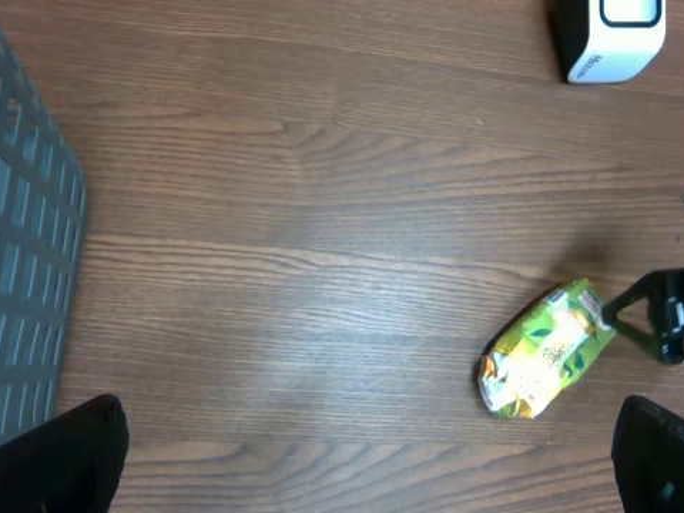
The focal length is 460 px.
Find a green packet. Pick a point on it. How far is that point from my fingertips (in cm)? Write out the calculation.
Where the fingertips would meet: at (357, 421), depth ≈ 9.5 cm
Green packet: at (539, 358), depth ≈ 38.6 cm
Forward = object depth - fingertip depth = 38.6 - 9.5 = 29.1 cm
Right of the fingertips ≈ 14.9 cm
Down from the fingertips ≈ 5.0 cm
Total distance = √(forward² + right² + down²) = √(29.1² + 14.9² + 5.0²) = 33.1 cm
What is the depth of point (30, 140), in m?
0.270
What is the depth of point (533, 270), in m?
0.445
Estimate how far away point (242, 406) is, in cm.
37.3
